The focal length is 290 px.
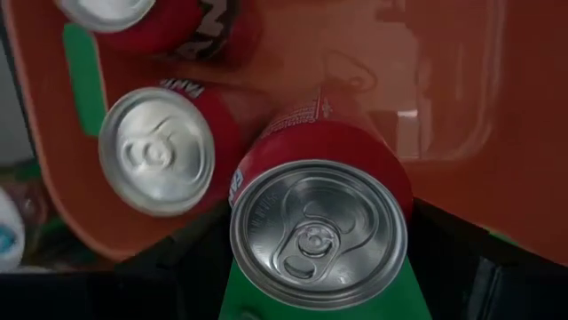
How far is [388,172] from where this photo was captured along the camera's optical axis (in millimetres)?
79

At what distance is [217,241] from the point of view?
8.2 cm

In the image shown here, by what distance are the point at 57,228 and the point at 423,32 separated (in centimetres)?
25.0

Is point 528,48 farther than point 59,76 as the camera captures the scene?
Yes

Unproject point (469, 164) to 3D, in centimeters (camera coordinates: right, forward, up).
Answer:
(13.4, 20.9, -0.1)

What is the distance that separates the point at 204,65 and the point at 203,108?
0.13 metres

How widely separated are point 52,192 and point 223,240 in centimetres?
10.8

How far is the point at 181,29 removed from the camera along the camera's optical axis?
12.2 centimetres

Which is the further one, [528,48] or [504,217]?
[528,48]

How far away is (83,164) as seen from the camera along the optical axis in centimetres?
14.9

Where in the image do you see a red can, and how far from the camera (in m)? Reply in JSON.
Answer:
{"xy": [319, 228], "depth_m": 0.081}

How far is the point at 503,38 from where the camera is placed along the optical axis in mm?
191

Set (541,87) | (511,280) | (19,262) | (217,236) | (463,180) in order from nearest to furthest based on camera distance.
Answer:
1. (511,280)
2. (217,236)
3. (19,262)
4. (541,87)
5. (463,180)

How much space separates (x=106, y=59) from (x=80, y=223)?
0.09 meters

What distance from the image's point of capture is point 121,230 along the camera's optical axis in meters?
0.15

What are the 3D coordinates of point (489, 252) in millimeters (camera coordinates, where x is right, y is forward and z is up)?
(46, 64, -20)

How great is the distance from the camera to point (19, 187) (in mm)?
132

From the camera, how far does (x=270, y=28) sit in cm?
21.7
